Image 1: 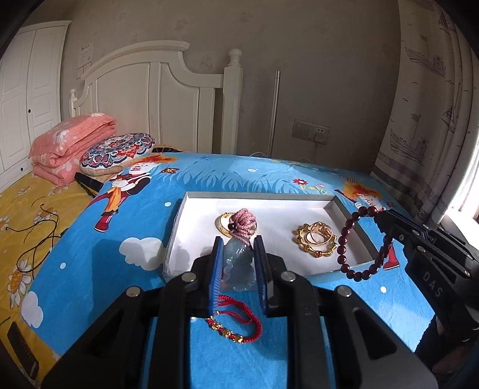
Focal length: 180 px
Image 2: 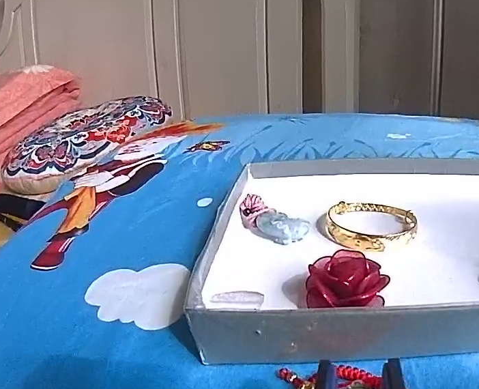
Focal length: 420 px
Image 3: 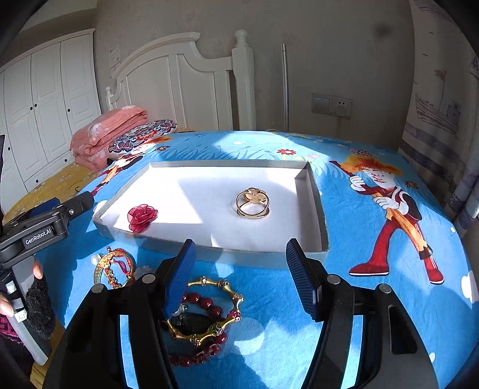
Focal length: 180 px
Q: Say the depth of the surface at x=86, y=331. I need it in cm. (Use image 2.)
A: 21.7 centimetres
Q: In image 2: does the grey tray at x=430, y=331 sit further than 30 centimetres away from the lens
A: no
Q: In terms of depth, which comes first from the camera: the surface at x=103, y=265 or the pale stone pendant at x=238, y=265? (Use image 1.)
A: the pale stone pendant at x=238, y=265
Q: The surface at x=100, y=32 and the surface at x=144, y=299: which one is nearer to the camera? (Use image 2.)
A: the surface at x=144, y=299
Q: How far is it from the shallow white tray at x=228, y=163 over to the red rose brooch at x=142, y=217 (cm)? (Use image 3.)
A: 15.8 centimetres
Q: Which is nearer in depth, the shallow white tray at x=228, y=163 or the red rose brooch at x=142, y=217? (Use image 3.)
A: the red rose brooch
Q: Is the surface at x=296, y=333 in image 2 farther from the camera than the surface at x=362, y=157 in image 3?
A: no
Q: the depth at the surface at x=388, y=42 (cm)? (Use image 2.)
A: 81.9 centimetres
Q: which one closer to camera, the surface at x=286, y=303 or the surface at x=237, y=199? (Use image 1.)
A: the surface at x=286, y=303
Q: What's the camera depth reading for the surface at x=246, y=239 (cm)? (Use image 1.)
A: 12.2 centimetres
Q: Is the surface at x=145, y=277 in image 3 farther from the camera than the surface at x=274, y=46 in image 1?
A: no
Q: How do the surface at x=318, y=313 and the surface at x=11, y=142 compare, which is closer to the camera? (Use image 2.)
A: the surface at x=318, y=313
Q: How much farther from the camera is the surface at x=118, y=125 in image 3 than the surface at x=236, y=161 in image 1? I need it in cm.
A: 42.1 centimetres
